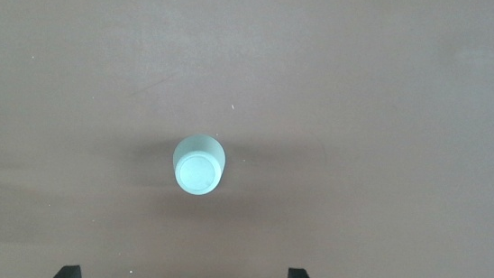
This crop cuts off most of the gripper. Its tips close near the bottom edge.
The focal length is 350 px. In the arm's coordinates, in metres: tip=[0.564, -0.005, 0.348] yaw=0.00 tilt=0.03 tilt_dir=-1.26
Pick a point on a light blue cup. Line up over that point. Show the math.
Light blue cup: pixel (197, 156)
Where the gripper would land: (198, 166)
Offset right in the image ≈ 0.000 m
Offset up in the image ≈ 0.012 m
Image right, in the arm's axes = (cos(yaw), sin(yaw)) = (cos(0.00), sin(0.00)) = (1.000, 0.000)
Image up, in the arm's axes = (-sin(yaw), cos(yaw)) = (0.000, 1.000)
Move = offset right × image right + offset up × image up = 0.000 × (1.000, 0.000) + 0.012 × (0.000, 1.000) = (0.000, 0.012) m
Goal = tip + move = (0.564, -0.005) + (0.000, 0.012) = (0.564, 0.007) m
Length of the move = √(0.000² + 0.012²) = 0.012 m
Already lined up (within 0.02 m)? 0.012 < 0.02, so yes
